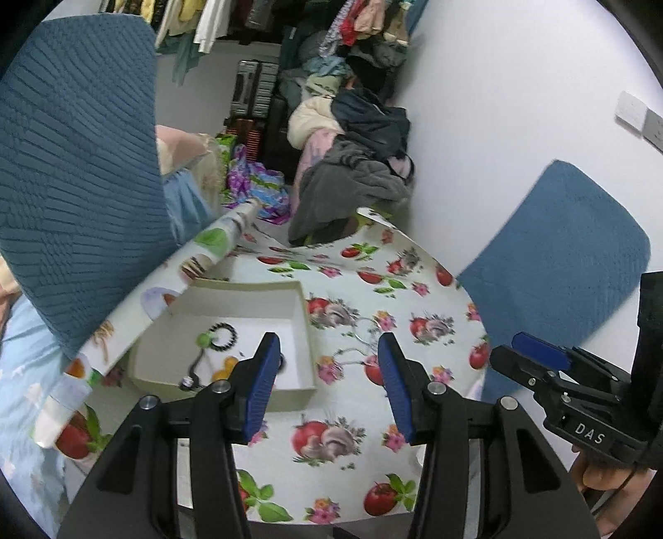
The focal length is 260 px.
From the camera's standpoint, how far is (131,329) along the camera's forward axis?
0.226 m

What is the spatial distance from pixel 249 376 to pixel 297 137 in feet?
4.500

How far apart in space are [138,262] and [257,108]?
1424 millimetres

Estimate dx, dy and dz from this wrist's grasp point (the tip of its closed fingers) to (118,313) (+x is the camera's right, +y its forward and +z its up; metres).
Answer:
(-0.260, 0.103, -0.014)

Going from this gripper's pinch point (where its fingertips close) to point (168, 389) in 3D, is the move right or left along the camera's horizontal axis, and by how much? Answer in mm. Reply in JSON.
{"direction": "left", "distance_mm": 198}

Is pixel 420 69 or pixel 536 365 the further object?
pixel 420 69

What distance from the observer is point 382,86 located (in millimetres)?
1218

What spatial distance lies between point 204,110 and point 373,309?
7.458 feet

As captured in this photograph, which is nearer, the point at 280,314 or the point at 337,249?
the point at 280,314

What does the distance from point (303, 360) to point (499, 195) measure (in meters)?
0.680

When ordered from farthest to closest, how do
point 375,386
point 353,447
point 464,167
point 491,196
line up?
point 464,167, point 491,196, point 375,386, point 353,447

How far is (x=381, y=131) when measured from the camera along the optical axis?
95.1 centimetres

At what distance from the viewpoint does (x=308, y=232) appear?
3.580ft

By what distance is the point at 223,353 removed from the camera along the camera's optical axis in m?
0.388

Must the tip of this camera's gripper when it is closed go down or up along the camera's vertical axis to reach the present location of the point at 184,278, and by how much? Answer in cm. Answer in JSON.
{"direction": "up", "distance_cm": 2.8}

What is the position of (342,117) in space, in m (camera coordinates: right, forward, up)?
(0.066, 1.014, 0.716)

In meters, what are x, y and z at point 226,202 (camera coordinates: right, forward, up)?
(-0.594, 1.367, 0.417)

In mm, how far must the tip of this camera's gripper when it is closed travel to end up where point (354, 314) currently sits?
407

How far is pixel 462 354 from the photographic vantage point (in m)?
0.486

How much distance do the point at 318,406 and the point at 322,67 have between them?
1693mm

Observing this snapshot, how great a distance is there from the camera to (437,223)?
35.10 inches

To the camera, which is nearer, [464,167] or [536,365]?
[536,365]

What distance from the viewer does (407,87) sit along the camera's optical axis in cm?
116.0

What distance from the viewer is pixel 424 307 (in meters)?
0.601

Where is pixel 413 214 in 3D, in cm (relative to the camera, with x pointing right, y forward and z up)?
(37.3, 105.4, 26.0)

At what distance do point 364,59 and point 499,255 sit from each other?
1424mm

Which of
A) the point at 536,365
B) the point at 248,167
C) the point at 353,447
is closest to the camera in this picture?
the point at 536,365
